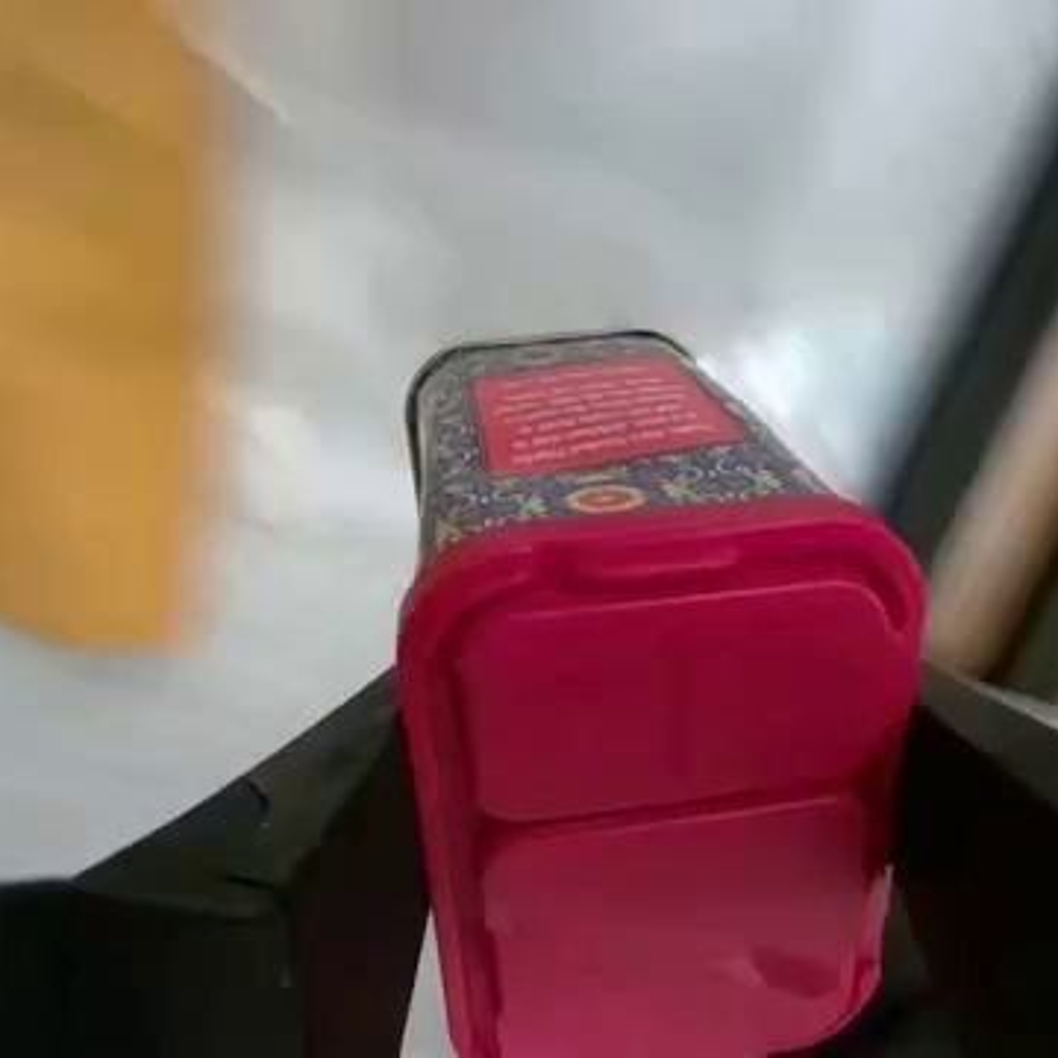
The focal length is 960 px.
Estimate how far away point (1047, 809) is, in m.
0.070
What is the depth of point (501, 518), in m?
0.084
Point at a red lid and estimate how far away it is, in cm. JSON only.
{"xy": [498, 774], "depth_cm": 8.3}
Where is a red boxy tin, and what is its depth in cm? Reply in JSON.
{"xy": [650, 703], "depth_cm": 8.3}
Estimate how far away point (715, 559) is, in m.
0.079
